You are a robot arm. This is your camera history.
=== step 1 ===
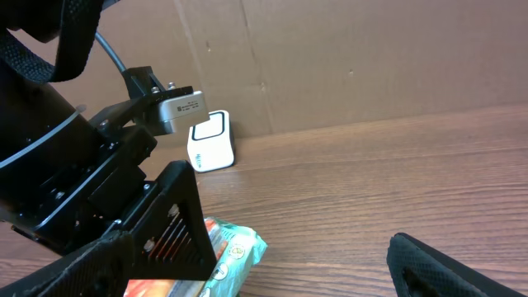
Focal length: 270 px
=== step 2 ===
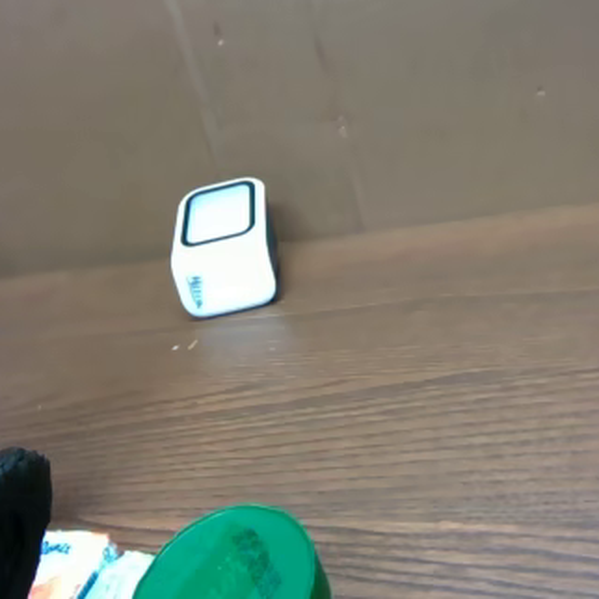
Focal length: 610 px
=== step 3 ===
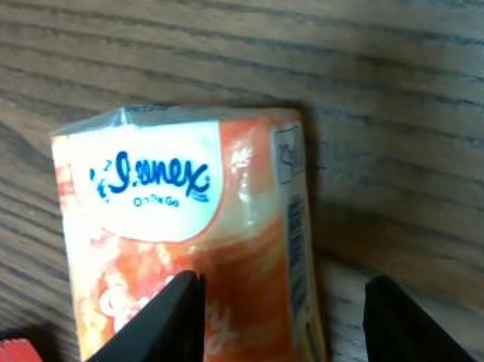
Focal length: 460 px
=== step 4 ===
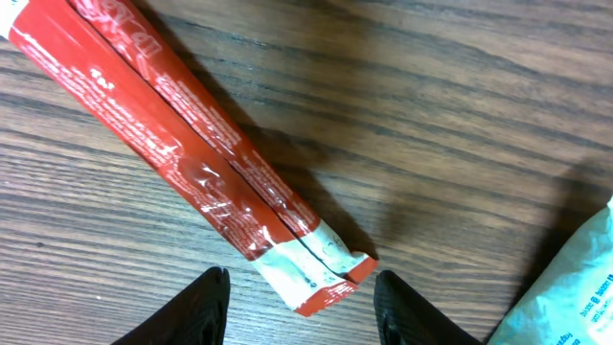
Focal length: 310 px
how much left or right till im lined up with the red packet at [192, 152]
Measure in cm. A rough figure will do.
3 left
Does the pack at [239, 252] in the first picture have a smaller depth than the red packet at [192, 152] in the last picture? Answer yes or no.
no
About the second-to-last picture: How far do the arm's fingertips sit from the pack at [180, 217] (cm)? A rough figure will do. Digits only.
3
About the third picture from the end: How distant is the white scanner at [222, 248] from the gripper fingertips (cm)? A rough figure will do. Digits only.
45
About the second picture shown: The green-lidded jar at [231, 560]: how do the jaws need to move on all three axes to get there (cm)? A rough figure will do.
4 left; 10 down; 7 forward
